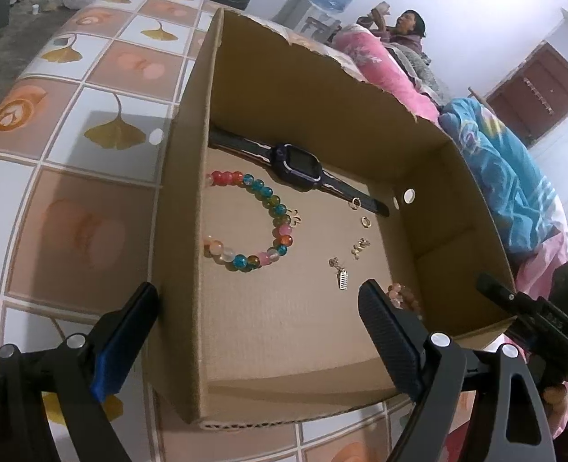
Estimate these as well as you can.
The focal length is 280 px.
Measure the straight-line distance from point (102, 16) to point (469, 241). In cm, please. Leave out the unit.
Answer:
54.3
Now find how far point (109, 168) is from point (106, 115). In cm, please. Leave out the unit.
Answer:
5.8
Relative to the camera, is point (83, 197) nearer than point (168, 157)? Answer yes or no.
Answer:
Yes
What's the camera's distance to point (353, 439), in cm? Leave out the unit.
Answer:
18.0
What's the additional depth of point (102, 16) compared with point (109, 168), in cm? Leave out the unit.
Answer:
5.6
Can you see whether point (106, 115) or point (469, 241) is farther from the camera?
Answer:
point (469, 241)
How far is point (353, 439) from point (168, 157), in cm? Leave out the unit.
Answer:
27.5
